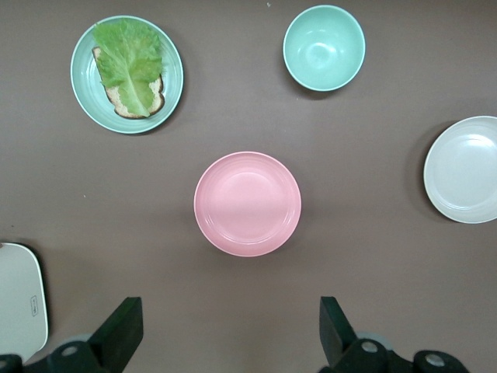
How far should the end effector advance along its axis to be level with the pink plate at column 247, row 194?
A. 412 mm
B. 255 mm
A.
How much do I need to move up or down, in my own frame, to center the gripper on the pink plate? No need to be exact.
Up 17 mm
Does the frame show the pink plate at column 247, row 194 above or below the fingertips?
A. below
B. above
B.
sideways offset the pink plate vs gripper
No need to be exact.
Right 3 mm
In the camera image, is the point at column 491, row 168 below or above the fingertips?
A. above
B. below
A.
